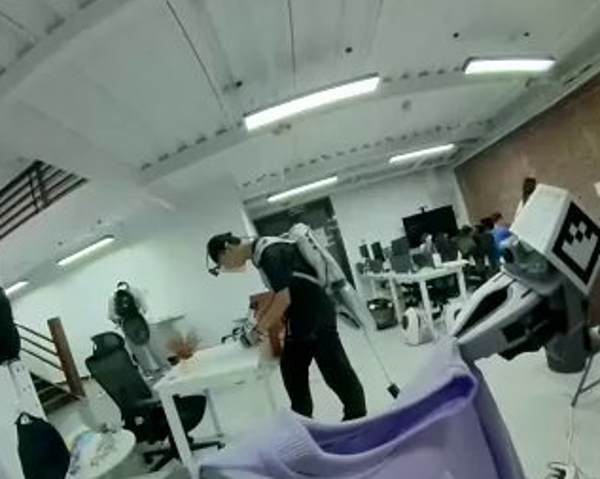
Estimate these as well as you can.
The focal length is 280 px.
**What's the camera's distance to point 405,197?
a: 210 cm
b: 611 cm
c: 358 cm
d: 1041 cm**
b

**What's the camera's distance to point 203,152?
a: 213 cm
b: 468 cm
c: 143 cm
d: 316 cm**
d

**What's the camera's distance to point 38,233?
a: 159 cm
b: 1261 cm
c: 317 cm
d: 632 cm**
c

